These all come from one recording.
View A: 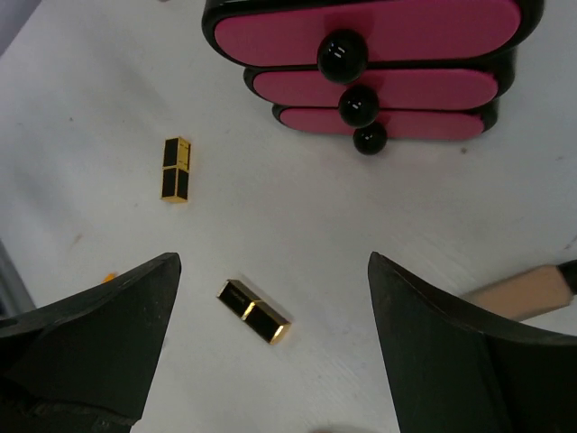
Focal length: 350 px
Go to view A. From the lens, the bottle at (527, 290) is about 25.5 centimeters away.
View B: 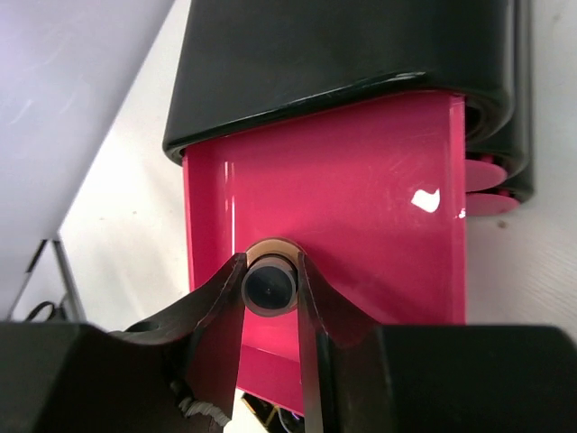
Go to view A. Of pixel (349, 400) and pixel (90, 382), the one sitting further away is pixel (349, 400).
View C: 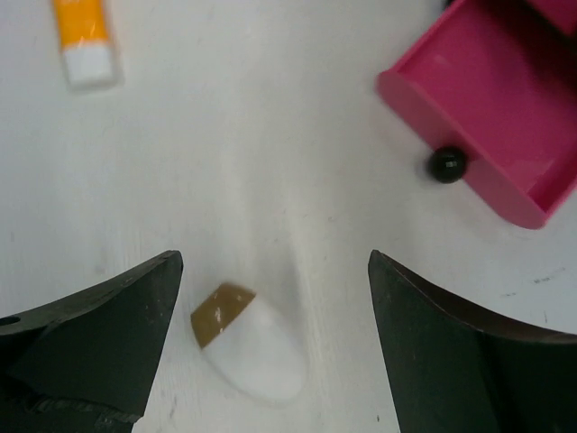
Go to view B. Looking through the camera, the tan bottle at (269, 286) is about 13.3 centimeters away.
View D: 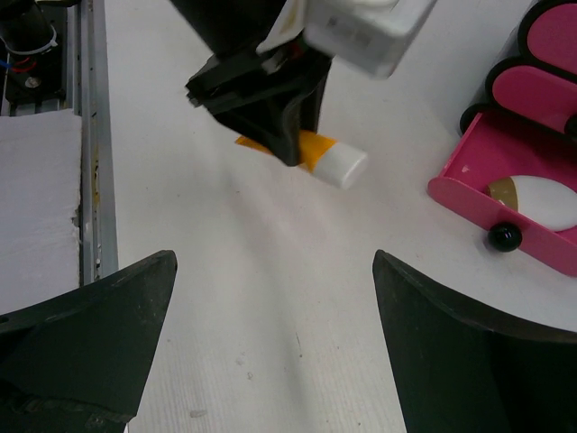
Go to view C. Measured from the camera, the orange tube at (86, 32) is 25.5 centimeters away.
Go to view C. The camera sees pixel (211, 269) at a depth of 27.4 centimeters.
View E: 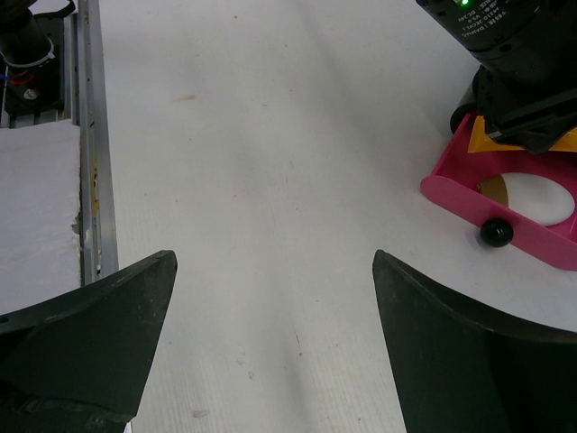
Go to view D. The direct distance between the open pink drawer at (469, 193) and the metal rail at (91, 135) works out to 43.9 centimeters.
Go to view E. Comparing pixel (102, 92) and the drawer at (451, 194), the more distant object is pixel (102, 92).
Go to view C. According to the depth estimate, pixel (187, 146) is 27.8 centimeters from the camera.
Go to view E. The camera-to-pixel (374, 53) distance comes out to 52.1 centimeters.
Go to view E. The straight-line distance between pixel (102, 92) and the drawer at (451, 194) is 46.7 centimeters.
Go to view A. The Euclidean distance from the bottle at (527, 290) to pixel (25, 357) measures 29.5 centimeters.
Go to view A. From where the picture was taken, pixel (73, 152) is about 50.7 centimeters away.
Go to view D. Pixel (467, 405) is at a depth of 7.4 centimeters.
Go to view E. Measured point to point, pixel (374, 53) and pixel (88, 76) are 41.6 centimeters apart.
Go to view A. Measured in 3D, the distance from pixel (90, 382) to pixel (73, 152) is 51.9 centimeters.
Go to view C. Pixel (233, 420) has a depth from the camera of 26.8 centimeters.
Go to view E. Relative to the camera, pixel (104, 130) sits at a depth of 45.1 centimeters.
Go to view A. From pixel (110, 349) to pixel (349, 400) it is 27.4 centimeters.
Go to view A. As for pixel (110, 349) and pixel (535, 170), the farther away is pixel (535, 170).
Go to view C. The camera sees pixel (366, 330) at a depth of 28.8 centimeters.
